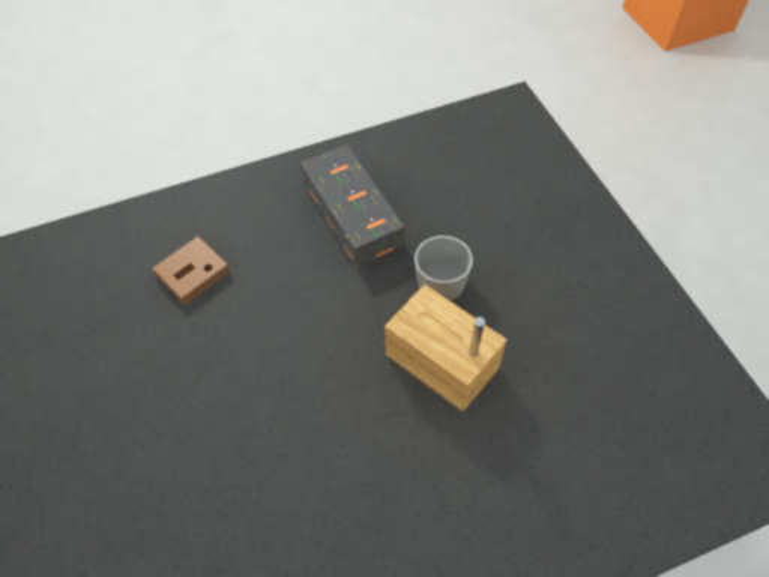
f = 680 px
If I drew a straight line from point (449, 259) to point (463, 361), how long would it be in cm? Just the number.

19

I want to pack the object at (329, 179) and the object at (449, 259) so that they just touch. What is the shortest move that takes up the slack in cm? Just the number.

4

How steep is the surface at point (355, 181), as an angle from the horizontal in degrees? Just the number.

0

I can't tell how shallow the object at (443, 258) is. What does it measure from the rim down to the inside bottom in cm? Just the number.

5

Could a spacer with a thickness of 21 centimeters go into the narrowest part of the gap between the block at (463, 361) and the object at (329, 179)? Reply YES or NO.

NO

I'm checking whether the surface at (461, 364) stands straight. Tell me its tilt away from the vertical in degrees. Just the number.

90

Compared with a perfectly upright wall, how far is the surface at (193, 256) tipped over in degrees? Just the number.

89

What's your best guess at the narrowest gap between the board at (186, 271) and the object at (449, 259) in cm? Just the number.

25

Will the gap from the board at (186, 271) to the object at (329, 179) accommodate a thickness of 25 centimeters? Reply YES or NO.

NO

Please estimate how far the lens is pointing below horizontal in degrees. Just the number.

57

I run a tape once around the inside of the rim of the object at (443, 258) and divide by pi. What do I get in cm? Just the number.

7

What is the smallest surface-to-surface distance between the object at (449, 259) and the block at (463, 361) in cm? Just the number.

2

